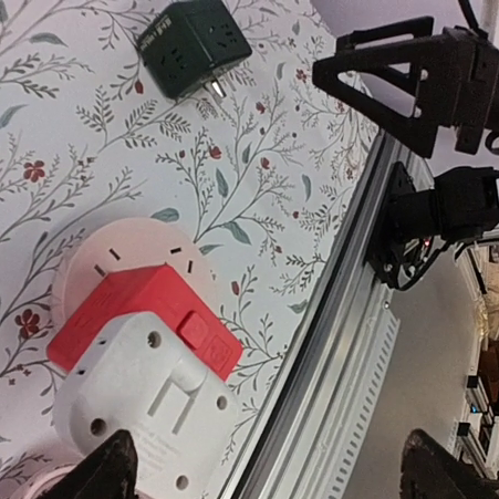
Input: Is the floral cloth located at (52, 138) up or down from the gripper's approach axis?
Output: up
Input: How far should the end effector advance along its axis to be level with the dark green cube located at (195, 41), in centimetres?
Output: 19.7
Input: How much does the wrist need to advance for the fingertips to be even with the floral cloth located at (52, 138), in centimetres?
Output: 14.8
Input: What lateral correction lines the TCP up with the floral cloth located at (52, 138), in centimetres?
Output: left by 13.3
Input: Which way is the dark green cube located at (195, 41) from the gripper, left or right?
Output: left
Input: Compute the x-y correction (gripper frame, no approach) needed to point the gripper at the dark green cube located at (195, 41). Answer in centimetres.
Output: left by 5.0, up by 12.7
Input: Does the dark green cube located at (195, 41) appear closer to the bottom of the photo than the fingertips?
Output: no
